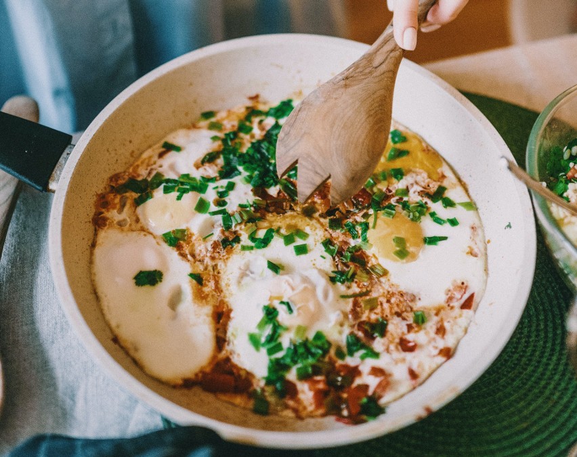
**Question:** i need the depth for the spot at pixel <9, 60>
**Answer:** 51.2 cm

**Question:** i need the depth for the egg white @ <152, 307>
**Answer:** 40.4 cm

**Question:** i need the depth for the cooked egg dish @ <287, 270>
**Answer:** 41.8 cm

